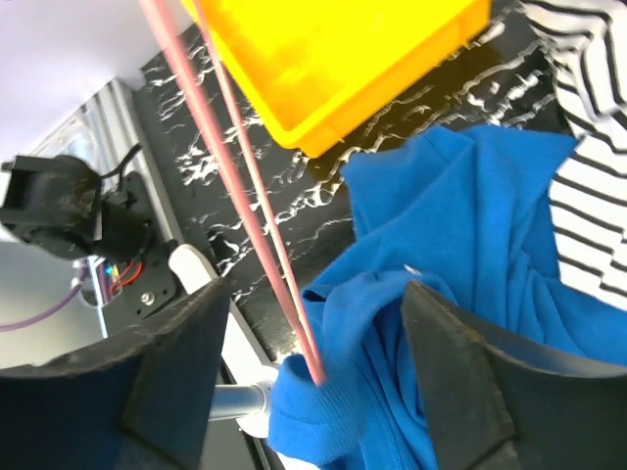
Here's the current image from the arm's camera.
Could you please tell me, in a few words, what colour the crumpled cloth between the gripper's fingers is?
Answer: Bright blue
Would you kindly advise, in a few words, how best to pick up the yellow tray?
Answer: Grip it by its rim
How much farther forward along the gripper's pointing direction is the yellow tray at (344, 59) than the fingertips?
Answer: 34.9 centimeters
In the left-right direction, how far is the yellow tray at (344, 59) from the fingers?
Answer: Right 3.3 centimeters
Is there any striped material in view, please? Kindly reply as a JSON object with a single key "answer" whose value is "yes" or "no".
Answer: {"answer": "yes"}
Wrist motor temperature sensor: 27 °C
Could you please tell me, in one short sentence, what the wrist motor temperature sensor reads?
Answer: The wrist motor temperature sensor reads 27 °C.
